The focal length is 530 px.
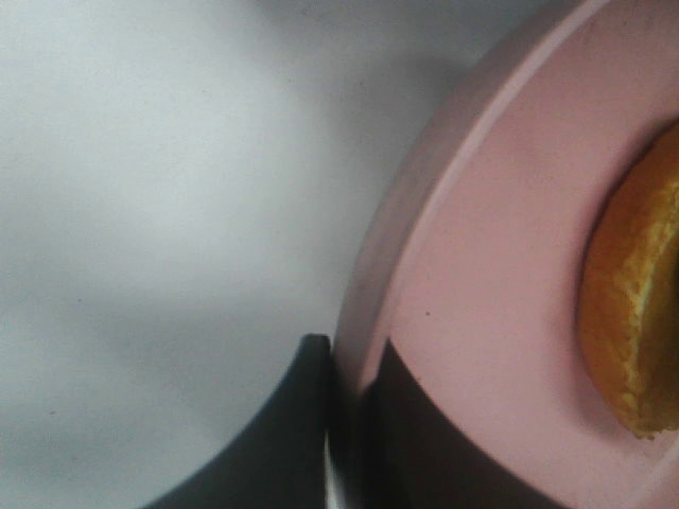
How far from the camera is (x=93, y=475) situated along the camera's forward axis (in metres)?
0.21

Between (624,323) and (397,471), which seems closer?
(397,471)

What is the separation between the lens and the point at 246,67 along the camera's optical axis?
0.635 ft

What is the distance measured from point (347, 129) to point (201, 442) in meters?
0.15

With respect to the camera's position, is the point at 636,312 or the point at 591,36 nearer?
the point at 591,36

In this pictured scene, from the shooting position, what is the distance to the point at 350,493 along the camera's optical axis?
101mm

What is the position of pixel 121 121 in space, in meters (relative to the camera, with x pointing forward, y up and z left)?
(0.180, 0.038, 0.074)

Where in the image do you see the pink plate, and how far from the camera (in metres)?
[477,266], 0.142 metres

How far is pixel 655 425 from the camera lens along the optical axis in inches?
6.36

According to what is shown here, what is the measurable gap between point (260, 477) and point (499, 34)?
0.742 ft

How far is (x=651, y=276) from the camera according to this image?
0.491 ft

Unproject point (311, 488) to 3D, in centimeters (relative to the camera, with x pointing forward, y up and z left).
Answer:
(6.6, -3.1, 0.4)

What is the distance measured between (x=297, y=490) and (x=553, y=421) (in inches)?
5.19

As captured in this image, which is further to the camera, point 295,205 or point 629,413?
point 295,205

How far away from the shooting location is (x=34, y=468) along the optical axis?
0.20 metres

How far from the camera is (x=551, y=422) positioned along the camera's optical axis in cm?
16.9

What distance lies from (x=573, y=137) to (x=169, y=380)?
0.561 feet

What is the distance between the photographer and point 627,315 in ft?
0.50
